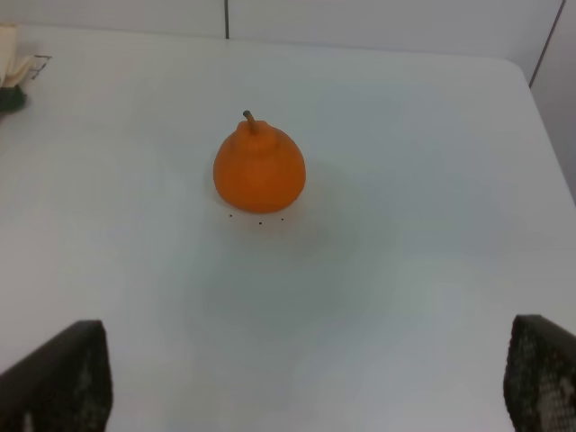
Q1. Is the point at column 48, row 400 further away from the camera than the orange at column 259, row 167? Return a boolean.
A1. false

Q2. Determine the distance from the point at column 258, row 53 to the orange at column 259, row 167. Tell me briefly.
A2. My estimate is 27.9 centimeters.

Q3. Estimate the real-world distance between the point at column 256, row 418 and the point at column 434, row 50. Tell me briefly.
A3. 52.9 centimeters

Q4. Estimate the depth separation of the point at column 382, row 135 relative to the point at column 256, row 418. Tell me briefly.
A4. My estimate is 20.9 centimeters.

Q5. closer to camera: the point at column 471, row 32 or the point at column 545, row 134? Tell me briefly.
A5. The point at column 545, row 134, I think.

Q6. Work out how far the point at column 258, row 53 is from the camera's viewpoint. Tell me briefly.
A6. 68.4 centimeters or so.

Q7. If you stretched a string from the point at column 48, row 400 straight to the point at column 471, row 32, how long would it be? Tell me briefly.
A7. They're about 71.0 centimeters apart.

